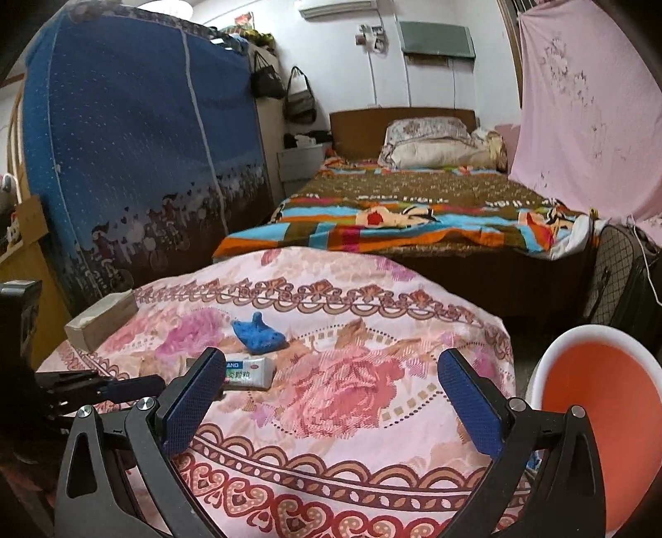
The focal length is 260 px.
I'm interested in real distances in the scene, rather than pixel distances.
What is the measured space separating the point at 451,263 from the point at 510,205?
1.836 ft

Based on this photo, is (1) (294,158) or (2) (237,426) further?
(1) (294,158)

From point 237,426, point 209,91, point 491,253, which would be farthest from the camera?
point 209,91

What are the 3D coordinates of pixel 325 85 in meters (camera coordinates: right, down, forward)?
(-0.031, -1.889, 2.005)

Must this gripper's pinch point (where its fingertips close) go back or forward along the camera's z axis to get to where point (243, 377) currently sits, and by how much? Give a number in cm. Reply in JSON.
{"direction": "forward", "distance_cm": 4.2}

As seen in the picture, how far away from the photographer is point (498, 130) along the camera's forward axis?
151.1cm

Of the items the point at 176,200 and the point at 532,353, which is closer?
the point at 532,353

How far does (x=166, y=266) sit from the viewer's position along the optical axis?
2.911 feet

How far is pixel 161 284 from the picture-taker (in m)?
0.383

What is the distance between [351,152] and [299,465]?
248.9 cm

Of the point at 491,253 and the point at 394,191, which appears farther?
the point at 394,191

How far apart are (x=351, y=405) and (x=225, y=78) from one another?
1748mm

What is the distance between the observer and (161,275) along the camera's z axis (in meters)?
0.857

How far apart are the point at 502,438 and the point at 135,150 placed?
112.4cm

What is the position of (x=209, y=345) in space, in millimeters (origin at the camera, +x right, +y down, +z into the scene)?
(-111, 66, 216)

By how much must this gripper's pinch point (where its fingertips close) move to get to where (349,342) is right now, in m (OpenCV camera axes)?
(0.015, 0.016, 0.065)

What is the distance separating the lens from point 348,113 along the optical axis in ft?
6.786

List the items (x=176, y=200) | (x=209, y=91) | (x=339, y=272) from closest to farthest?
(x=339, y=272) < (x=176, y=200) < (x=209, y=91)

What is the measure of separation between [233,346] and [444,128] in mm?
2094

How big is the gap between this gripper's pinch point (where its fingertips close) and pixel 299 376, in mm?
62

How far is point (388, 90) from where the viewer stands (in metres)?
1.924

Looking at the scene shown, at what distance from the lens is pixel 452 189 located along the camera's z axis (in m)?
1.099

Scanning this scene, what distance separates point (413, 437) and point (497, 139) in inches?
87.67

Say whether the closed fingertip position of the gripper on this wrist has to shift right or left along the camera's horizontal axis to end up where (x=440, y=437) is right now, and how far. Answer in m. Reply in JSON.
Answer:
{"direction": "right", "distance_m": 0.060}

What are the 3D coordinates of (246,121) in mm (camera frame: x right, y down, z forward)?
(-558, -1061, 1453)

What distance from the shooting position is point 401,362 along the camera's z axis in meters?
0.165

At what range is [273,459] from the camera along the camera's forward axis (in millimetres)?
118
